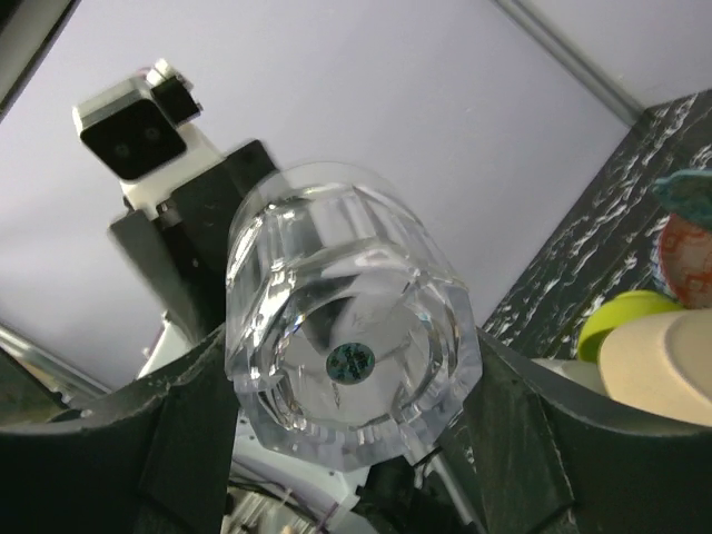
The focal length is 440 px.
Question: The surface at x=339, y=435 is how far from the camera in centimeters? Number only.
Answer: 12

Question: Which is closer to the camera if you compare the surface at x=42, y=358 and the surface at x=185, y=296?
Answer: surface at x=185, y=296

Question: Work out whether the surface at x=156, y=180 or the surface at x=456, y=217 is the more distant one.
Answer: surface at x=456, y=217

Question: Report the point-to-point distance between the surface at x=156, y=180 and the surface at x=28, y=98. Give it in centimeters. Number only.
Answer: 72

